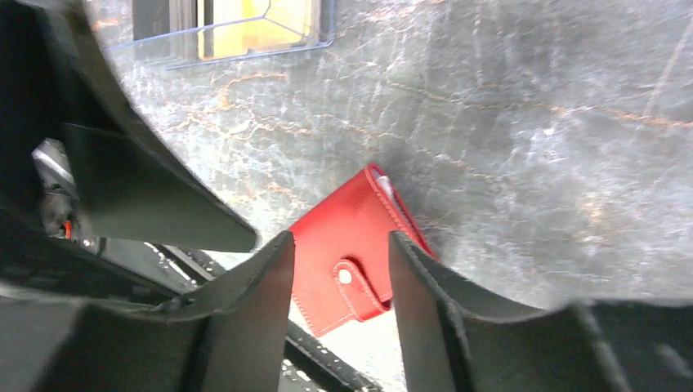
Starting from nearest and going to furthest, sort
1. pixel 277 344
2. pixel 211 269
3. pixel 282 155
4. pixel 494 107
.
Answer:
pixel 277 344 → pixel 494 107 → pixel 282 155 → pixel 211 269

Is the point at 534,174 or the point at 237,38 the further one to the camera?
the point at 237,38

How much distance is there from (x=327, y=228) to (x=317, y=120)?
0.076 m

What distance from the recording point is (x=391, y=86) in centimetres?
21.6

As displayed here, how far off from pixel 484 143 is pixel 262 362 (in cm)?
15.6

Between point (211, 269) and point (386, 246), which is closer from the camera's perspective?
point (386, 246)

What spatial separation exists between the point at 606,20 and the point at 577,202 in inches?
3.33

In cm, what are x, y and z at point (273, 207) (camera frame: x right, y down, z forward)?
(-5.6, 0.8, 27.7)

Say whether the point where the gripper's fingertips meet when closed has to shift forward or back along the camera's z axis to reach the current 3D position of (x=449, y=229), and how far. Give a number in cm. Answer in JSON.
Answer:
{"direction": "forward", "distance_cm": 5.7}

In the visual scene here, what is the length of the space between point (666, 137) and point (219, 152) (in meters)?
0.290

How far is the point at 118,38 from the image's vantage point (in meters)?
0.365

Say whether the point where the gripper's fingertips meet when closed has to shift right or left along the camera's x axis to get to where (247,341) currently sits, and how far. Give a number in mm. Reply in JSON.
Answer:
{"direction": "left", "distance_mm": 22}

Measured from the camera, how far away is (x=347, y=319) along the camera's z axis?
22.8 centimetres

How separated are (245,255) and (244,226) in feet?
0.466

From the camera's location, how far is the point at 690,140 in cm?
15.0

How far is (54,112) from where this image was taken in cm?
12.1

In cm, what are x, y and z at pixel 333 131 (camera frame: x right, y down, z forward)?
(-0.7, -4.5, 24.1)

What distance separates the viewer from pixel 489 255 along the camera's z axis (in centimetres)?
19.6

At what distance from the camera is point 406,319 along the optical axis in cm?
12.1

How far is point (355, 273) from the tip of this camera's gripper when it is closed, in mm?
76

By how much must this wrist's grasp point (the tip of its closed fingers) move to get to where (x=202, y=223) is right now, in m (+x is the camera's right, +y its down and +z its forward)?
(-0.064, -0.005, 0.012)

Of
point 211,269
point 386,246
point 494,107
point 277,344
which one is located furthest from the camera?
point 211,269

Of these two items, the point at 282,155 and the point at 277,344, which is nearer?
the point at 277,344

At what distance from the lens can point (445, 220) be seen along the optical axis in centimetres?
20.7

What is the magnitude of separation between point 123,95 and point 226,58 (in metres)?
0.171

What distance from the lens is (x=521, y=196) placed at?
0.185 m

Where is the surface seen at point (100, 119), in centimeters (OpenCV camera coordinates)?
(-8.6, -2.8, 12.4)
